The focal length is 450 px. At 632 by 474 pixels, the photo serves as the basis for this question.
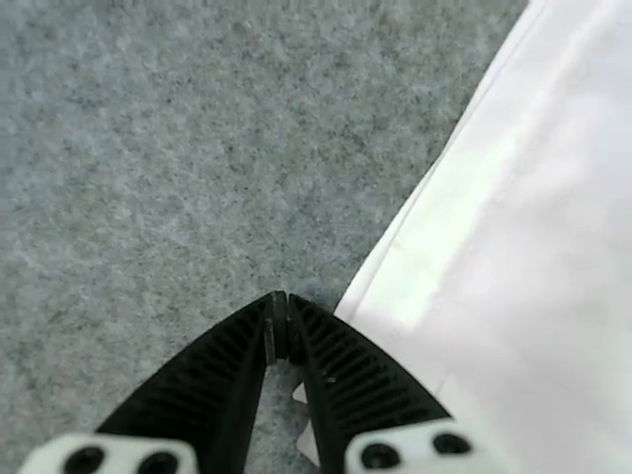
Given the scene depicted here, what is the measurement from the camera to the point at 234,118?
0.13 m

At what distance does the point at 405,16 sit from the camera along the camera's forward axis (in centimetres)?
12.4

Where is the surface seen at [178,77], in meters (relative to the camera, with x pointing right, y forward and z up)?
(-0.036, 0.130, 0.045)

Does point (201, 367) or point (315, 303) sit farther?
point (315, 303)

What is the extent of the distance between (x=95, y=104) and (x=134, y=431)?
9.6 cm

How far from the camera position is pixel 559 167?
0.12 m

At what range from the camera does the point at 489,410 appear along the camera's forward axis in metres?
0.12

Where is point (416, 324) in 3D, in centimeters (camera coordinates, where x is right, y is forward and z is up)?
(3.2, 12.7, -2.6)

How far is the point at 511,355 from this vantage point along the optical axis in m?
0.12

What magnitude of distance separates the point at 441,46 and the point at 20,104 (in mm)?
124

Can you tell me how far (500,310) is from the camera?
12.5cm

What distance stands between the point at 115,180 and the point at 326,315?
7.4 centimetres

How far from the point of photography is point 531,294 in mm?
124

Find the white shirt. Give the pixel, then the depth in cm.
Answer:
[533,257], 12.4 cm

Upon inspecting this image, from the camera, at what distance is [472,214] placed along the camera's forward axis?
125mm

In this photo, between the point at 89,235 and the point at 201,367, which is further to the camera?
the point at 89,235
